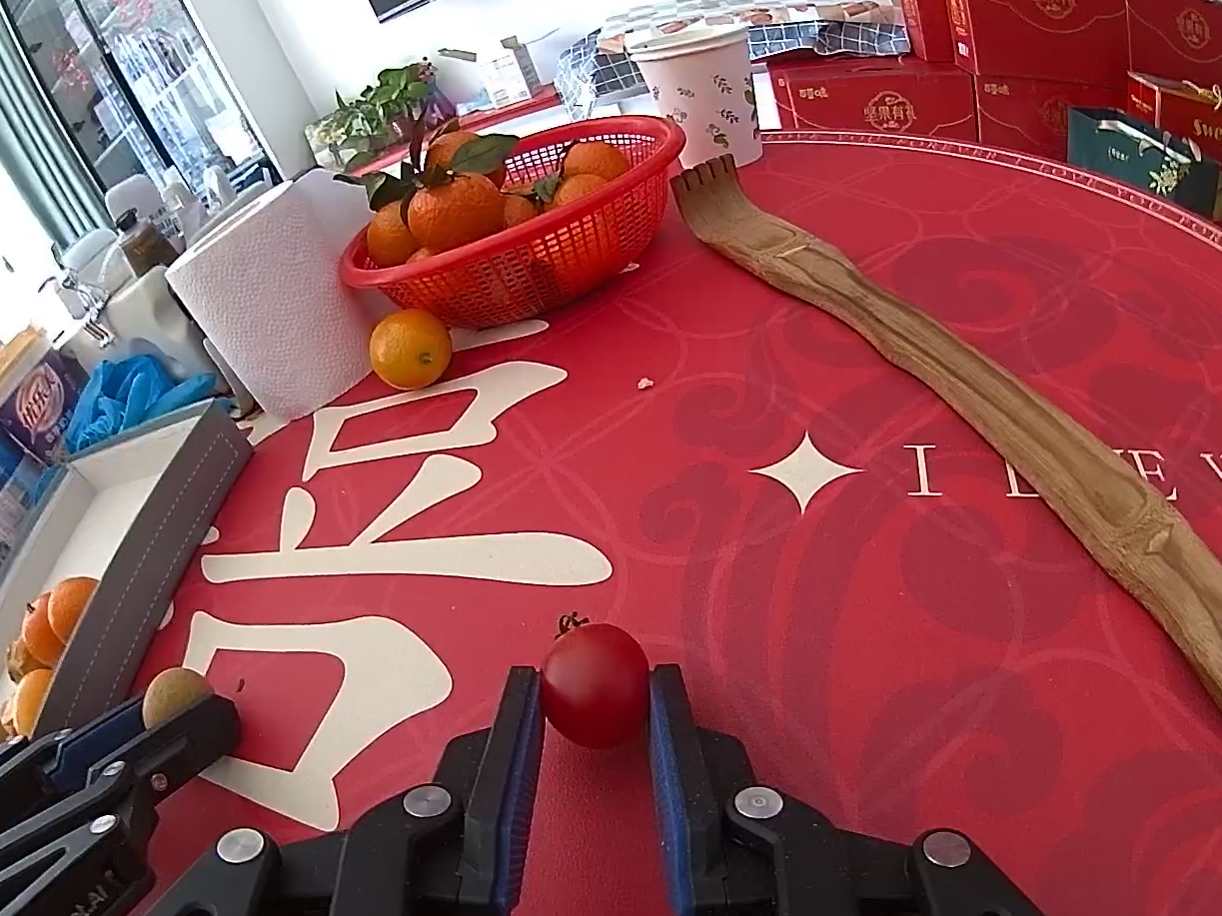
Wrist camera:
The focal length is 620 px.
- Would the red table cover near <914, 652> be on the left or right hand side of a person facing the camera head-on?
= left
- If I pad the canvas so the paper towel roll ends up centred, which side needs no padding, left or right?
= right
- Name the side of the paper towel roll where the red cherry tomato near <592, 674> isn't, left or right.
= left
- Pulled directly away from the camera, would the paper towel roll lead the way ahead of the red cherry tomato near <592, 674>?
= yes
